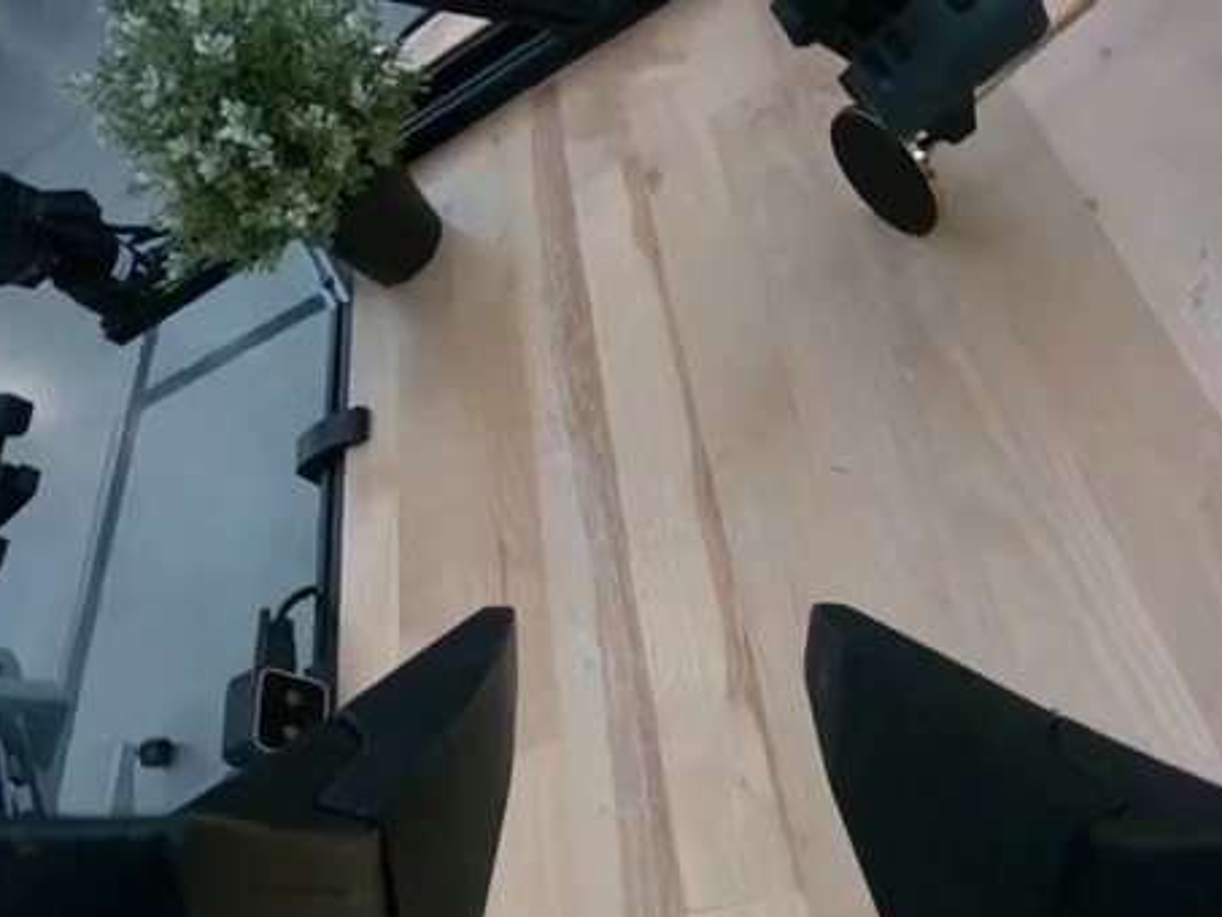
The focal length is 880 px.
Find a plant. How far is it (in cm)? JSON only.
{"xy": [252, 93], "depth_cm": 46.6}
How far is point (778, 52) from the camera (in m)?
0.516
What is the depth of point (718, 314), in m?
0.455
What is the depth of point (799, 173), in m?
0.467
